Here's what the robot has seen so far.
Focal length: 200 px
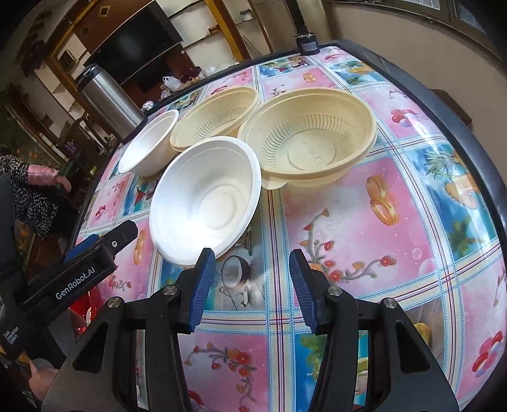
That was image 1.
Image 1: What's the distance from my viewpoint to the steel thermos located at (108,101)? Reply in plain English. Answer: The steel thermos located at (108,101) sits about 0.411 m away.
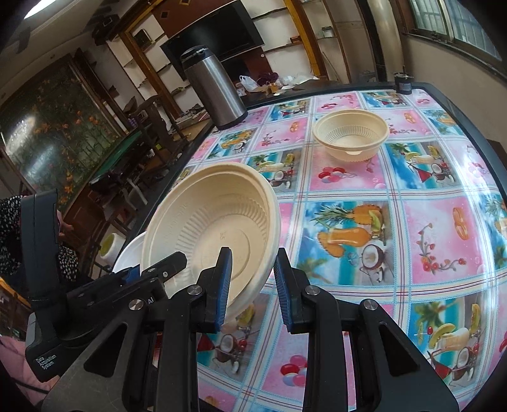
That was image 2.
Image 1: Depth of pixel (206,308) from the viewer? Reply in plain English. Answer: The depth is 0.166 m.
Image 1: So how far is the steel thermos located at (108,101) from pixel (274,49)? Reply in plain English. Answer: About 1.975 m, straight-line.
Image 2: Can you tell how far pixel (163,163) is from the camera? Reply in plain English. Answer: It's about 1.417 m away.
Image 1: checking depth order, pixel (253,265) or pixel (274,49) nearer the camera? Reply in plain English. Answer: Pixel (253,265) is in front.
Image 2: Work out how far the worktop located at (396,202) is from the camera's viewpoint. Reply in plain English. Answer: Approximately 0.223 m.
